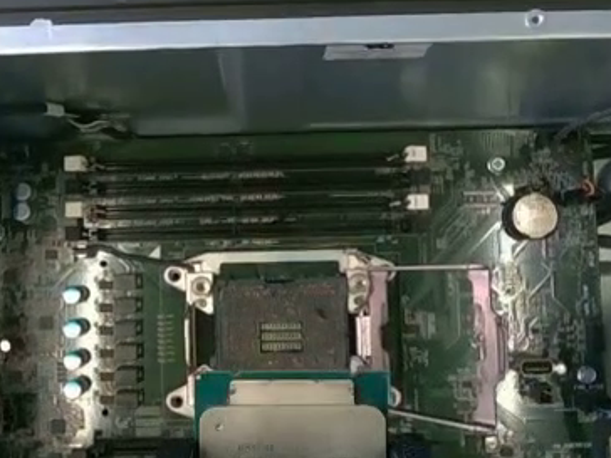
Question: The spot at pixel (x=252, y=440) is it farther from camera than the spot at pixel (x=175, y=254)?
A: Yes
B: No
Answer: B

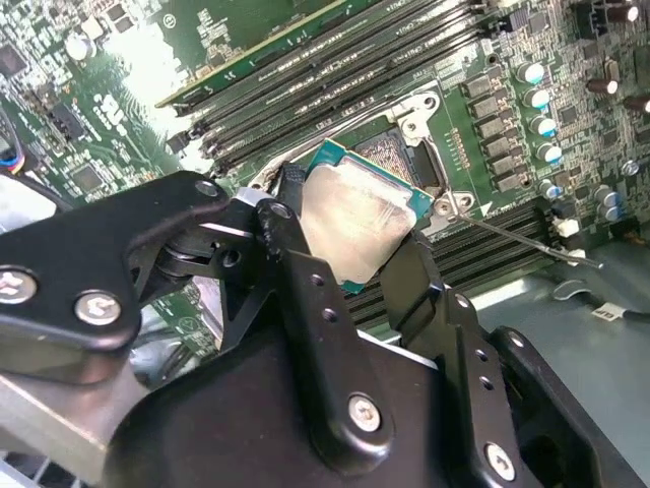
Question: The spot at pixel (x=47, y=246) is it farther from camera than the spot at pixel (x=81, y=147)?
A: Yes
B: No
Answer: B

